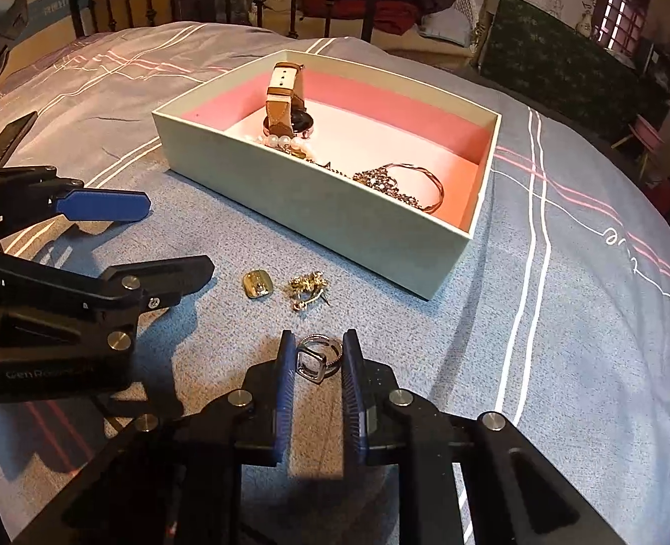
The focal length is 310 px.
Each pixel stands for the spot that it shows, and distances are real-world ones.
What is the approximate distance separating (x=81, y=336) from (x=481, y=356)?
16.2cm

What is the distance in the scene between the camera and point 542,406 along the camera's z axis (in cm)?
12.3

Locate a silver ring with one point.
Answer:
[318, 356]

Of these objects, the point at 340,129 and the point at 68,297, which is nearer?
the point at 68,297

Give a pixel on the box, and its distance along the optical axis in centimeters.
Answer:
(318,207), 14.3 centimeters

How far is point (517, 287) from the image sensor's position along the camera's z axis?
163 millimetres

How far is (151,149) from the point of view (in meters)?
0.215

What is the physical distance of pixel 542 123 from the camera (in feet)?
1.003

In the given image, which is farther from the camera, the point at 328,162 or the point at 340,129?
the point at 340,129

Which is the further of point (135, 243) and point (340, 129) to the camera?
point (340, 129)

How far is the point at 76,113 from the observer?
24.6 centimetres

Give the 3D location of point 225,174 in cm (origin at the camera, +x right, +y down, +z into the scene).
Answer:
(-6.2, -5.6, 16.3)

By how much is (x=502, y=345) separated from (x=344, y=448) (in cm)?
9.5

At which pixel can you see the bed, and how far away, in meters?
(568, 337), 0.147 meters

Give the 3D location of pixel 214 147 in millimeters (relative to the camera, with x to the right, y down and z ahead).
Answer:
(-65, -68, 149)

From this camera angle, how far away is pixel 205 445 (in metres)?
0.057

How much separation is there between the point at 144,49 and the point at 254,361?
59.9 cm

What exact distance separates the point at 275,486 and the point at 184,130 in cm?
18.6

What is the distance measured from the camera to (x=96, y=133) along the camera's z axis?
22.3 centimetres

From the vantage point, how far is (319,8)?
40.32 inches
